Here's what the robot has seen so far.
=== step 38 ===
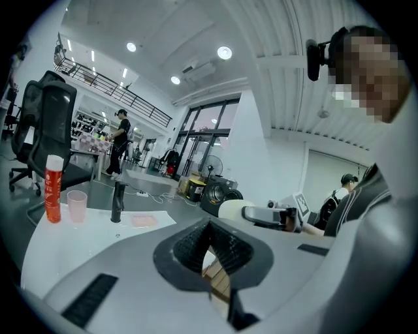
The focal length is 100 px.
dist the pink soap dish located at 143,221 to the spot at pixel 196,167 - 3.79 metres
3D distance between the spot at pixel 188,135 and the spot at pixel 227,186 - 3.89 metres
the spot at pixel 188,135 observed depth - 4.98 metres
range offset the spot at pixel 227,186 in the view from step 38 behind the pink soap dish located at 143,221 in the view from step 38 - 1.62 metres
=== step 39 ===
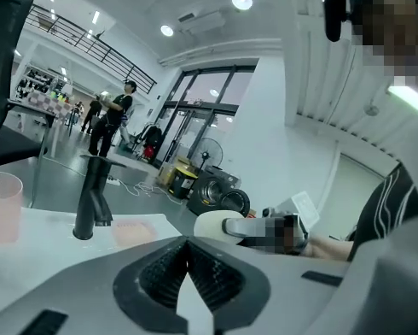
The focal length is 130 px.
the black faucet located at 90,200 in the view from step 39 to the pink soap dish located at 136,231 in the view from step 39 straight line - 0.19 metres
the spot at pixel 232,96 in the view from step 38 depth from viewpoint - 3.84 metres
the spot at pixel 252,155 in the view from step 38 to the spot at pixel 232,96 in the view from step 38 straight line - 3.17 metres
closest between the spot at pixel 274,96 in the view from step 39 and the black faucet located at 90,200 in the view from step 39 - the black faucet located at 90,200 in the view from step 39
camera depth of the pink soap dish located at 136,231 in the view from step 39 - 0.30 metres
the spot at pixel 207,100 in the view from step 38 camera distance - 4.55 metres
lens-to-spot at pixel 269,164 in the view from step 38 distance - 2.30 metres
